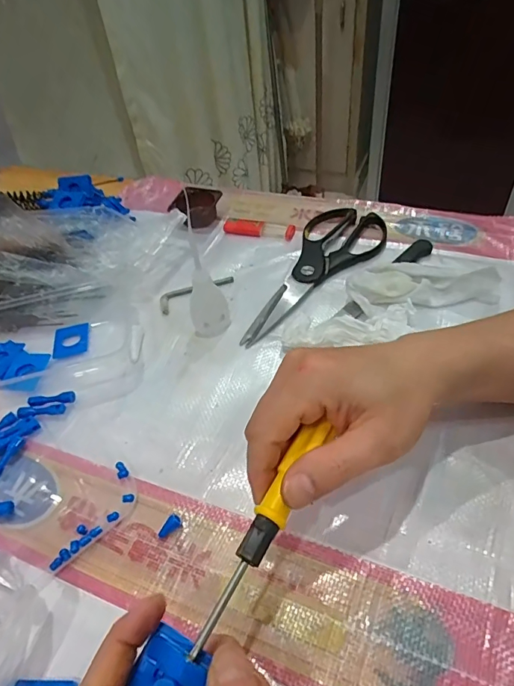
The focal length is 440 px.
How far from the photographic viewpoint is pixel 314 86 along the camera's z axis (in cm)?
160.8

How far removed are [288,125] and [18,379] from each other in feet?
5.542

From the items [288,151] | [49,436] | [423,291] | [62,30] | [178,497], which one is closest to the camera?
[178,497]

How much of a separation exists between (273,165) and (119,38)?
0.823 metres

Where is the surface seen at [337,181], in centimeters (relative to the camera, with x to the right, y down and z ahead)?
(36.8, -73.7, 199.6)

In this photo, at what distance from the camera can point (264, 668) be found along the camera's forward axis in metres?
0.232

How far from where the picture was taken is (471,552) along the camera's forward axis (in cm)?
25.9

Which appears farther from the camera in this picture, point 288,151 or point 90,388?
point 288,151

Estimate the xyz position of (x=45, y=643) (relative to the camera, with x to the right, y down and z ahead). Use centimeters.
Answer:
(-12.2, 17.2, 25.1)

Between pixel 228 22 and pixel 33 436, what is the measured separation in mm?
1284

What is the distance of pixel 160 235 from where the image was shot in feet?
1.498

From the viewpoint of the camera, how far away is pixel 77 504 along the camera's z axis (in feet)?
0.997

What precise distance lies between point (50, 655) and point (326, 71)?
177.3 cm

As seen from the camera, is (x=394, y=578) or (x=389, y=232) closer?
(x=394, y=578)

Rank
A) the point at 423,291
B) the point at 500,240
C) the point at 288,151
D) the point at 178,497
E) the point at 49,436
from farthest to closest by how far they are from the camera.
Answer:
the point at 288,151
the point at 500,240
the point at 423,291
the point at 49,436
the point at 178,497

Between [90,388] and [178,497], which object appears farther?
[90,388]

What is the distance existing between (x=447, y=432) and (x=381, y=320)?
0.335 ft

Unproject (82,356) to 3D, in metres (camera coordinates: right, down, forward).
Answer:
(-0.159, 0.013, 0.398)

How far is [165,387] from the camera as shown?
0.367m

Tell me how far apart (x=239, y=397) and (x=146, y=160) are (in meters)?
0.946

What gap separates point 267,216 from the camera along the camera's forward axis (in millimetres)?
527

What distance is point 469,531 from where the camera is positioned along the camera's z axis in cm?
26.8

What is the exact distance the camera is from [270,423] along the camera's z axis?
22.6 centimetres
